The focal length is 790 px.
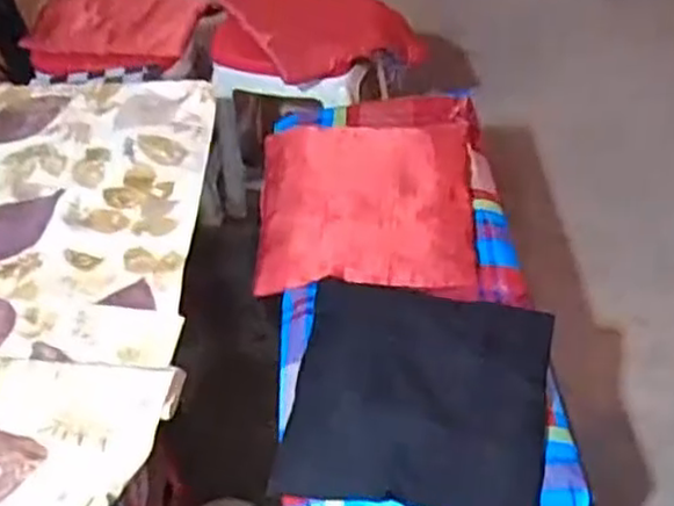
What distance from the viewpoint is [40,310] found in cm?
114.6

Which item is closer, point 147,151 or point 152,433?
point 152,433

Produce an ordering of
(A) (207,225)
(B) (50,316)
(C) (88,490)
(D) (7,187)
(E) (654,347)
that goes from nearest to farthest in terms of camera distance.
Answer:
(C) (88,490) → (B) (50,316) → (D) (7,187) → (E) (654,347) → (A) (207,225)

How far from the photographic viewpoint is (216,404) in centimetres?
157.0

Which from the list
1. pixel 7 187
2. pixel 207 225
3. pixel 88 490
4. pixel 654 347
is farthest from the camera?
pixel 207 225

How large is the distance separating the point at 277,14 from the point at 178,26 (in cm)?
22.8

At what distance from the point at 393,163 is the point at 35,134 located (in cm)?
62.0

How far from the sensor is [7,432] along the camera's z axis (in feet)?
3.31

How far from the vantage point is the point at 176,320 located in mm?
1130

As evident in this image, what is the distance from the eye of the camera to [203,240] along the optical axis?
1787 mm

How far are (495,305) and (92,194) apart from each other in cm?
66.0

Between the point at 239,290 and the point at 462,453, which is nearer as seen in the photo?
the point at 462,453

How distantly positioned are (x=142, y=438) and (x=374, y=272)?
425 mm

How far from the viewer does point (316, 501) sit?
3.343ft

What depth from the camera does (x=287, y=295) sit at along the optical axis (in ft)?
4.02

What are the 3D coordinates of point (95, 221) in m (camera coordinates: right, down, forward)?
(-0.373, -0.048, 1.256)

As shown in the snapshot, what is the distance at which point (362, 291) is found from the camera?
1.19m

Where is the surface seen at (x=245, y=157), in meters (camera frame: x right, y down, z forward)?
(-0.207, -0.216, 1.834)

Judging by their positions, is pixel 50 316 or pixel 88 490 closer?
pixel 88 490

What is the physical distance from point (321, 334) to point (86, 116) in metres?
0.60

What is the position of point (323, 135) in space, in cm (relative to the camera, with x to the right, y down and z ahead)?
(-2.2, -19.9, 136.7)

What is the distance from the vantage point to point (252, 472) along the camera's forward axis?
60.23 inches

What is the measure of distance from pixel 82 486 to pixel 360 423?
360 mm
